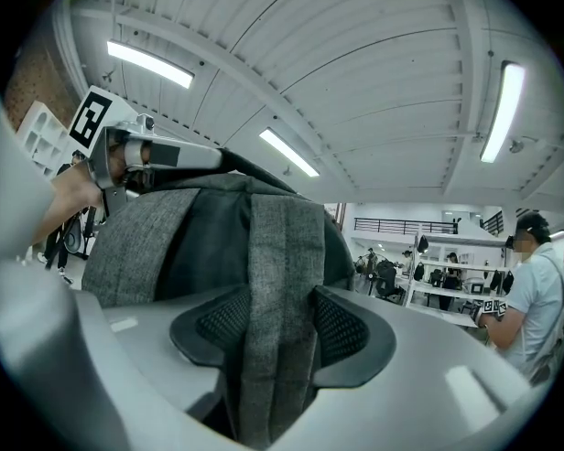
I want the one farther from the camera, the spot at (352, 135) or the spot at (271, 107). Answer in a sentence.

Of the spot at (352, 135) and the spot at (271, 107), the camera is farther from the spot at (352, 135).

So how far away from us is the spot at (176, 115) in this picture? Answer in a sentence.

The camera is separated from the spot at (176, 115) by 1.77 meters.

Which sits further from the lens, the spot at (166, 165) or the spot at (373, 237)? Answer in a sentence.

Given the spot at (373, 237) and the spot at (166, 165), the farther one from the lens is the spot at (373, 237).

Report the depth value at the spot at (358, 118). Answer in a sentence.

Looking through the camera, the spot at (358, 118) is about 1.33 meters away.

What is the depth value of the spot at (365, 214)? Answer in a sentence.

Measured from the camera, the spot at (365, 214) is 6.43 meters away.

